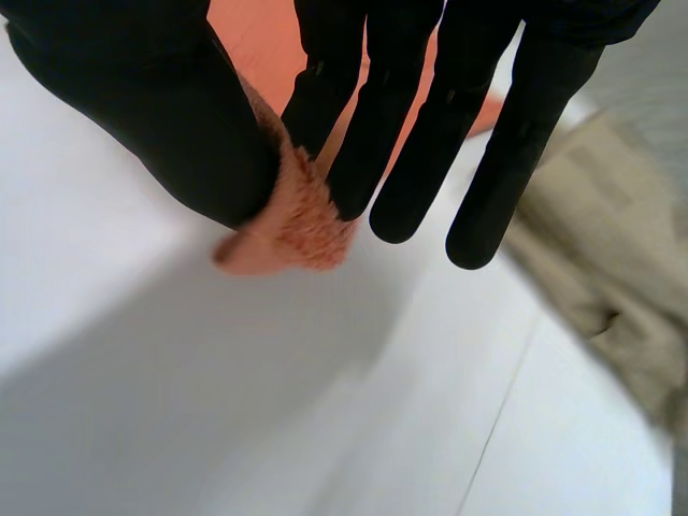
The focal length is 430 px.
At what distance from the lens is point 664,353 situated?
282 millimetres

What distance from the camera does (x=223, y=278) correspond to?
7.05 inches

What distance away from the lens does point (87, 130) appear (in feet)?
0.569

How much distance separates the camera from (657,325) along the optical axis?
0.283m

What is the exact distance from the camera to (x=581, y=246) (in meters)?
0.287
